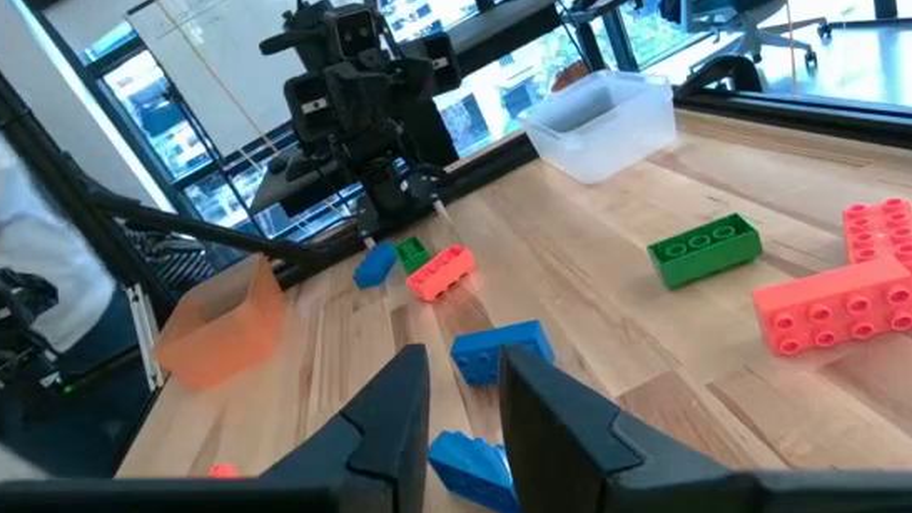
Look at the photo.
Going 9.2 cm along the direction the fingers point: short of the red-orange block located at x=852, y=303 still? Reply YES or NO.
YES.
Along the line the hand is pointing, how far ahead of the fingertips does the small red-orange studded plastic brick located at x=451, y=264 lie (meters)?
0.404 m.
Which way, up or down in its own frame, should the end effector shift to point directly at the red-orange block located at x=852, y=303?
Down.
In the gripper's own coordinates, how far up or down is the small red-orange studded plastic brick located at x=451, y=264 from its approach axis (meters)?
Down: 0.125 m.
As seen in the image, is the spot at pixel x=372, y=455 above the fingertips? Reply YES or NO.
NO.
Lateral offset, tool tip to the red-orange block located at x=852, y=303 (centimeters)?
Right: 20.4 cm.
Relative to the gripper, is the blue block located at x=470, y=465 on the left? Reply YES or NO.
NO.
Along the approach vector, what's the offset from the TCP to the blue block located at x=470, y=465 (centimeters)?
13.6 cm.
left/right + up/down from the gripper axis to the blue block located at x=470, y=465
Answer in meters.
Right: 0.018 m, down: 0.141 m.
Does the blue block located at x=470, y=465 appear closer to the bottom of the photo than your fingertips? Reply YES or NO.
YES.
